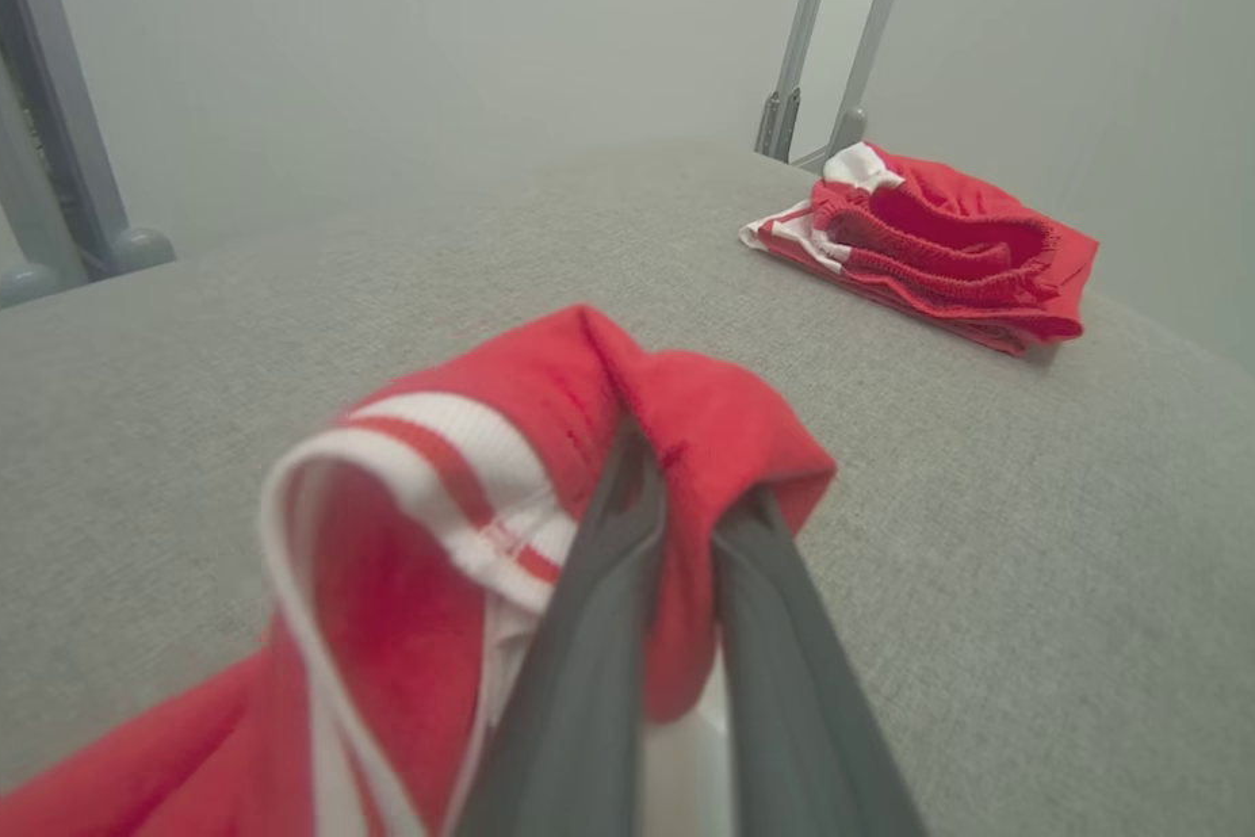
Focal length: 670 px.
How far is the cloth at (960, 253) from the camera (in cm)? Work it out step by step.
True size: about 14.5 cm
Endpoints: (811, 192), (1079, 302)
Size in the image = sqrt((1079 - 811)^2 + (302 - 192)^2) = 290 px
Depth = focal length * true size / size in the image = 670 * 14.5 / 290 = 33.5 cm
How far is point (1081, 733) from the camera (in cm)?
17.4
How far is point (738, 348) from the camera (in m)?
0.272
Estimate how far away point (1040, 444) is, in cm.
26.4
